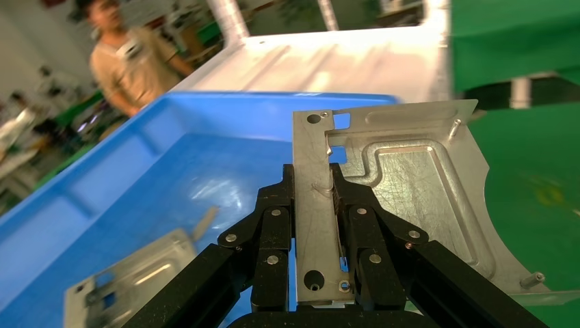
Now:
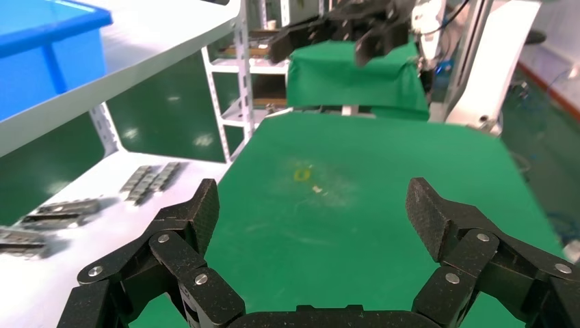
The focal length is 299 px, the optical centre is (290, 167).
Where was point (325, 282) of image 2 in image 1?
out of view
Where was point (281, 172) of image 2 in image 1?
[517, 194]
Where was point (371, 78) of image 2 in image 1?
[560, 35]
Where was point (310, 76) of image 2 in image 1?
[471, 53]
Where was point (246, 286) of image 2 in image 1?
out of view
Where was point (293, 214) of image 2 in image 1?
[568, 252]
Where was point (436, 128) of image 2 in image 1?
out of view
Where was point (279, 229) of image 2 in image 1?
[558, 273]
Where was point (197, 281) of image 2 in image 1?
on the gripper
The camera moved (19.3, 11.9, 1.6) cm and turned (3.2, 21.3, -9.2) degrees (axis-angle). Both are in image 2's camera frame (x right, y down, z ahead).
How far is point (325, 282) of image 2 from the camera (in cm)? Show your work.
Same point in image 1: out of view, so can't triangulate
Depth by eye ≈ 41.7 cm
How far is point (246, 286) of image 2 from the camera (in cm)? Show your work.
Same point in image 1: out of view, so can't triangulate
Depth by eye ≈ 41.2 cm
